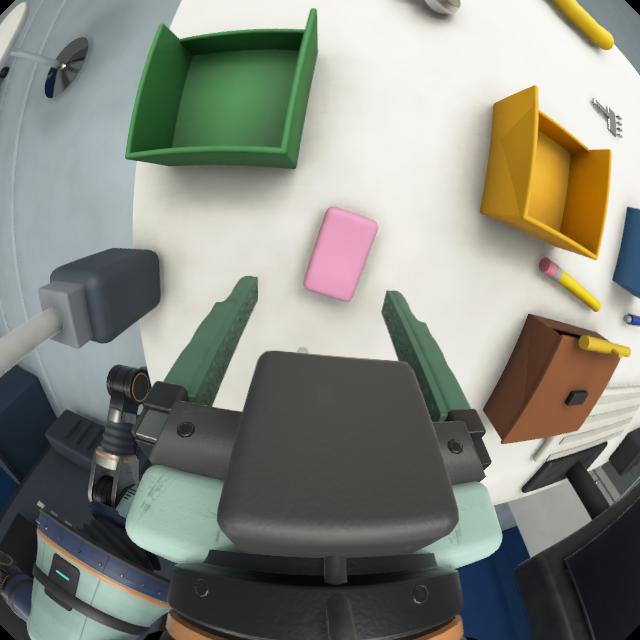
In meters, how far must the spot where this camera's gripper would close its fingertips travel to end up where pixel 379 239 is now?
0.060

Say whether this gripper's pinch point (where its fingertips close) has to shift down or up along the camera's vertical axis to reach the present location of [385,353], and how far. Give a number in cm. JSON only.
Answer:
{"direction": "down", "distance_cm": 4.4}

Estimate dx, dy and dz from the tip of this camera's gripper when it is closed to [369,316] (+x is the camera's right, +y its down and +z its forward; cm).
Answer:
(3.8, 1.3, 3.8)

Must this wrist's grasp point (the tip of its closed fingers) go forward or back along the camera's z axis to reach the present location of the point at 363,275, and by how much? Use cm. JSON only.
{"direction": "forward", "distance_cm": 2.4}

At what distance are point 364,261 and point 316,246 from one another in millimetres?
33

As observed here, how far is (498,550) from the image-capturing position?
6.557 feet

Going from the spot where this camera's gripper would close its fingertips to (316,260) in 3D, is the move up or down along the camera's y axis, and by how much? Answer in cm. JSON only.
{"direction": "up", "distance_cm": 2.3}

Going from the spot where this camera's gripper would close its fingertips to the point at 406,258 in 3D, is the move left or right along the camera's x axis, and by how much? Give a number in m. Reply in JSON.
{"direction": "right", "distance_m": 0.063}

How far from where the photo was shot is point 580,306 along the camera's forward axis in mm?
198

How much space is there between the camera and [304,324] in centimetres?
20.9

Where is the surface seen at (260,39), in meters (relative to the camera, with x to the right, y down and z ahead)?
(-0.039, -0.186, 0.102)

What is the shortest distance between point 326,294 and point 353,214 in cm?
5.7

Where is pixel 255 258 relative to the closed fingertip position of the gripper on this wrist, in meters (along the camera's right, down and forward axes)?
(-0.048, -0.029, 0.019)

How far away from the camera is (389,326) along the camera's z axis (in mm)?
150

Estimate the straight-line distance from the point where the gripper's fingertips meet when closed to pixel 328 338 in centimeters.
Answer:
5.5

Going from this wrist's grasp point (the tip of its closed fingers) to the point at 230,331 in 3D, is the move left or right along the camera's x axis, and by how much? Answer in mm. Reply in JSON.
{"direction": "left", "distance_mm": 41}

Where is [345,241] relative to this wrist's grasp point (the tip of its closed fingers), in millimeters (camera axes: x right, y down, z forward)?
(15, -34, -3)

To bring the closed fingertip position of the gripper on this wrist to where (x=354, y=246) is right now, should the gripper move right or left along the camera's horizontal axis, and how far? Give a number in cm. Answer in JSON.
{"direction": "right", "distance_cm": 2.1}

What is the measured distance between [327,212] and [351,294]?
0.188 feet

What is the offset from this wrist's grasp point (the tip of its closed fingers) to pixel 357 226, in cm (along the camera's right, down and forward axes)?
(2.3, -4.3, -0.7)
